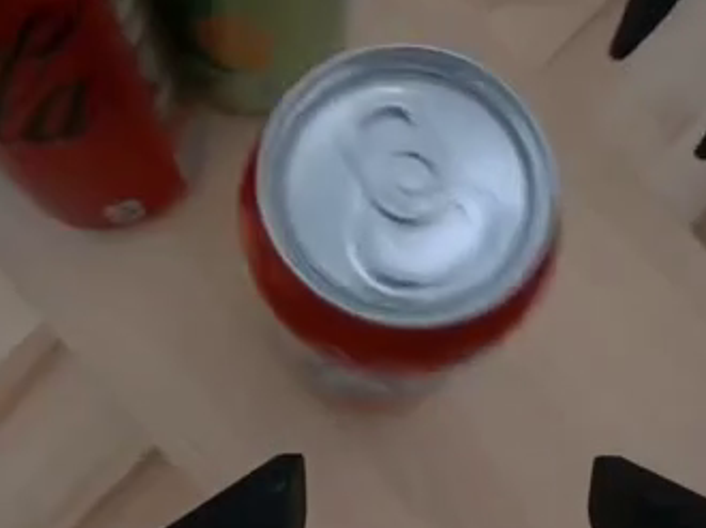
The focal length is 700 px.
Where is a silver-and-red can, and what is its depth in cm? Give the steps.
Location: (396, 195)
Opposite edges: (313, 73), (487, 347)
Span in pixels = √((487 − 313)² + (347 − 73)²) = 325 px
True span ≈ 6.0 cm
Distance from the camera = focal length × true span ÷ span in pixels = 700 × 6.0 ÷ 325 = 12.9 cm
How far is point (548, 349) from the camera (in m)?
0.245
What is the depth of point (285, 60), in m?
0.222
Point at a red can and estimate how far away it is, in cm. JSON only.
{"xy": [11, 45], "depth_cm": 13.8}
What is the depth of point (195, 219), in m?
0.240
